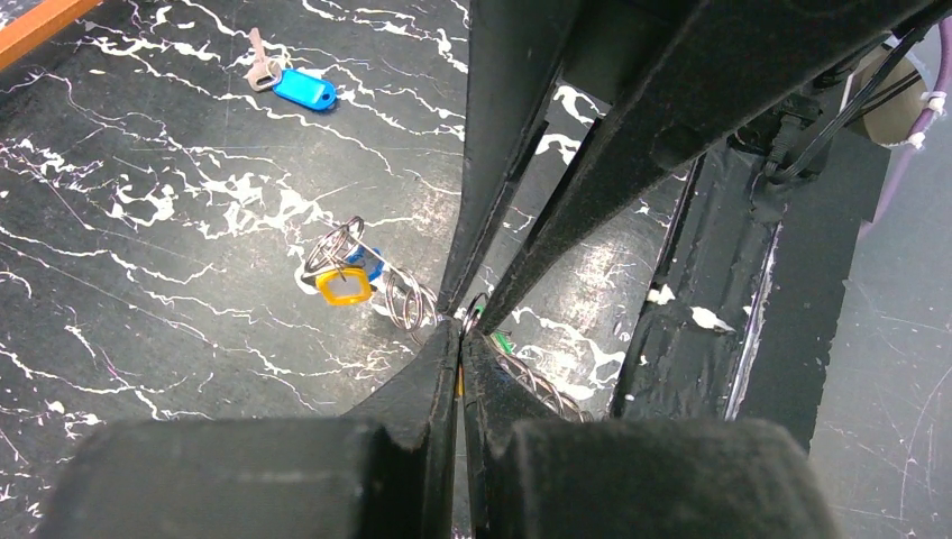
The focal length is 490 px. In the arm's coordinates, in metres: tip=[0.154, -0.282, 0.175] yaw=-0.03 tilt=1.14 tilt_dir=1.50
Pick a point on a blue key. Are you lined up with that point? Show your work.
Blue key: at (312, 92)
Where the gripper would land if it went straight down: (444, 369)
Offset right in the image ≈ -0.095 m
Offset up in the image ≈ 0.188 m
Image right, in the arm's axes = (cos(yaw), sin(yaw)) = (cos(-0.03), sin(-0.03)) = (1.000, -0.030)
Image up, in the arm's axes = (-sin(yaw), cos(yaw)) = (0.030, 1.000)
Move = offset right × image right + offset up × image up = -0.095 × (1.000, -0.030) + 0.188 × (0.030, 1.000) = (-0.089, 0.191) m
Target = tip + move = (0.154, -0.282) + (-0.089, 0.191) = (0.065, -0.091) m
Length of the move = √((-0.089)² + 0.191²) = 0.211 m
Lined up (within 0.02 m)? 0.211 ≥ 0.02, so no
